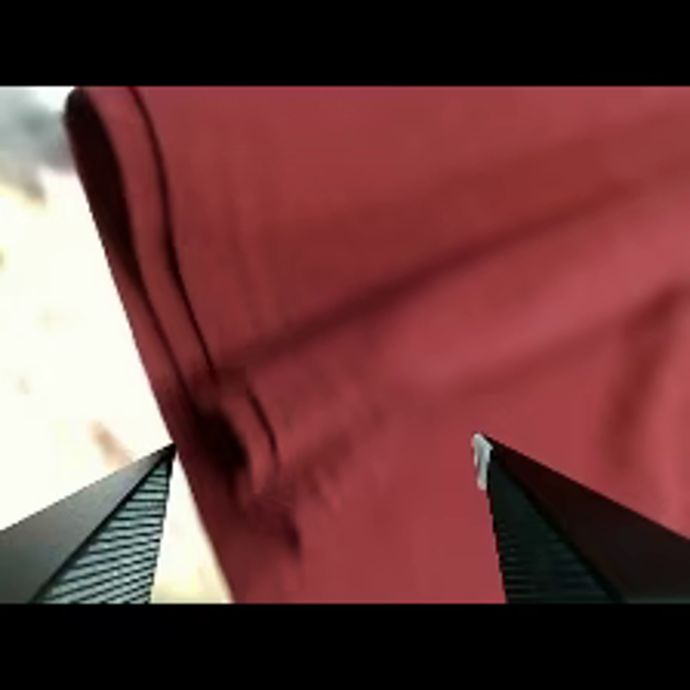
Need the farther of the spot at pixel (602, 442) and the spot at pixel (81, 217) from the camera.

the spot at pixel (602, 442)

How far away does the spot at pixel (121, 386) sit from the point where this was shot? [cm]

19.3 cm

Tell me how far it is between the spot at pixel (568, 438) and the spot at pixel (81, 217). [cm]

18.5 cm

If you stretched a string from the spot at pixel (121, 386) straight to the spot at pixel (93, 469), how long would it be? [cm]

2.3 cm

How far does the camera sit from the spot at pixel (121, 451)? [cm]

19.6 cm

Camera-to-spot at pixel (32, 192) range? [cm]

17.5 cm

